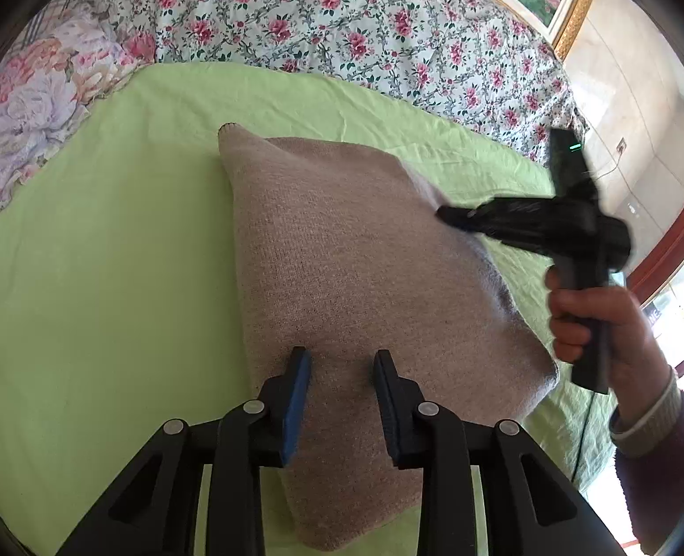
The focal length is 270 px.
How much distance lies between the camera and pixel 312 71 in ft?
1.307

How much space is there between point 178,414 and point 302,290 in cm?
9.5

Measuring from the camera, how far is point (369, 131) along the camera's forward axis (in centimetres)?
38.1

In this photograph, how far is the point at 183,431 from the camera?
61mm

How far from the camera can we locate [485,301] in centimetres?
18.3

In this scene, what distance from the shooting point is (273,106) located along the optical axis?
1.092 feet

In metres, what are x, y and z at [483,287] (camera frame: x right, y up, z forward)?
(0.109, -0.007, 0.191)

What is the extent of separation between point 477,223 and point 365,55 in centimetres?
42.2

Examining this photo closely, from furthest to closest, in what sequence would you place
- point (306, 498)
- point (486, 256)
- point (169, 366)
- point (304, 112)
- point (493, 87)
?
point (493, 87) → point (304, 112) → point (486, 256) → point (169, 366) → point (306, 498)

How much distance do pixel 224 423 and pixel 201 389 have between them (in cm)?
7.4

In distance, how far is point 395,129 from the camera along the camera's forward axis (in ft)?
1.370

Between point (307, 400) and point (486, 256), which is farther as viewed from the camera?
point (486, 256)

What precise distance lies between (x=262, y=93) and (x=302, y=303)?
1.234ft

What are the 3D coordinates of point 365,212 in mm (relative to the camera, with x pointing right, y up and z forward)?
(16, 44, 180)

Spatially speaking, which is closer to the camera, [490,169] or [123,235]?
[123,235]

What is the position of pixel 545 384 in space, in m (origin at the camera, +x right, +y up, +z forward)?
(0.168, -0.086, 0.166)

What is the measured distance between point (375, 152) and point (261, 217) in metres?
0.160

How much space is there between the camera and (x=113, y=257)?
0.147 m

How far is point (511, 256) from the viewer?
0.331 metres

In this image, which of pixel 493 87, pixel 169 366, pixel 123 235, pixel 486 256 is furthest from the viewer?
pixel 493 87

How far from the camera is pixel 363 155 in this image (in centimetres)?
24.6

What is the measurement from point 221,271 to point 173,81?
377mm
